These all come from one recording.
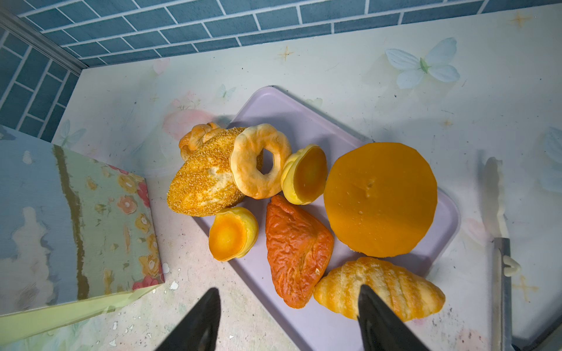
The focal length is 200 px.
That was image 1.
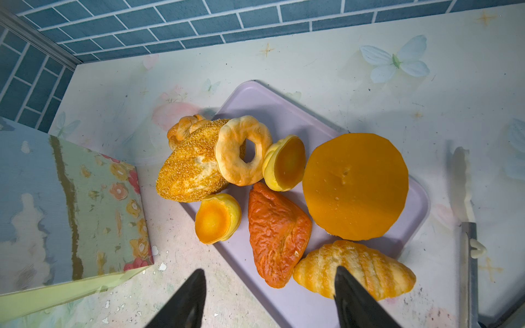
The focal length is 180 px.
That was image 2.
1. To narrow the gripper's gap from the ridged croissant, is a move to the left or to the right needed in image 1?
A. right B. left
A
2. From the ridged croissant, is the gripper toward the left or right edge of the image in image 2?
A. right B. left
B
